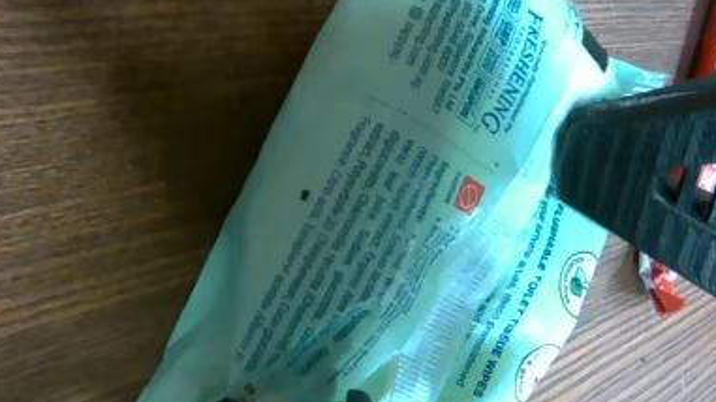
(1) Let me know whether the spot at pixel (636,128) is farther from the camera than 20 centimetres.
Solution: No.
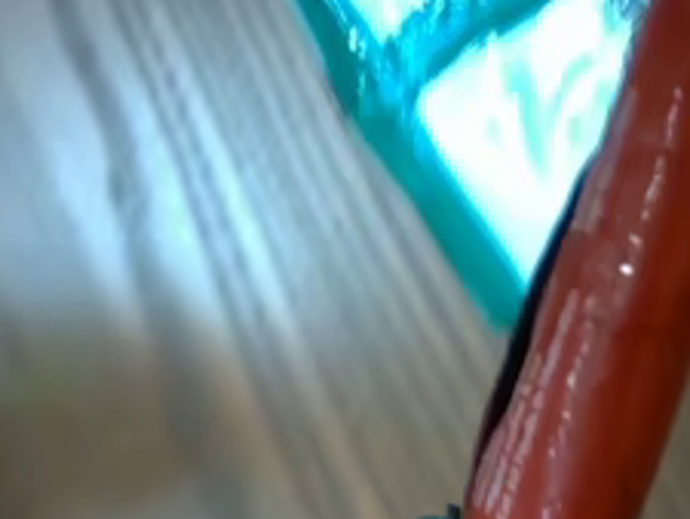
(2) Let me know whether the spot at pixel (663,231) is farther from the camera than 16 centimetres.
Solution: No.
